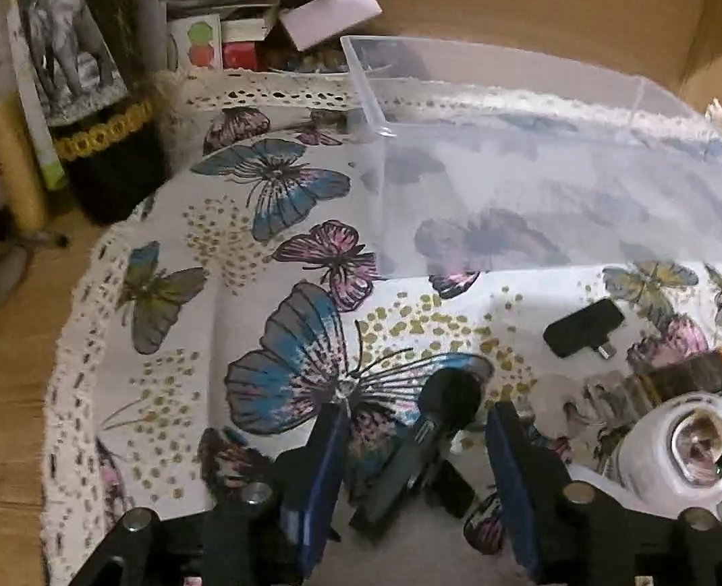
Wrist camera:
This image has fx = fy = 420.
Straight-line distance, the spot at x=343, y=61 to the spot at x=449, y=527? (in m) Digits only.
Answer:
0.304
need distance the spot at x=625, y=137 to the spot at x=134, y=538
(in m) Digits only.
Answer:
0.415
How long would a straight line from the spot at x=721, y=227 to the spot at x=422, y=543 be? (in m) Digits only.
Answer:
0.243
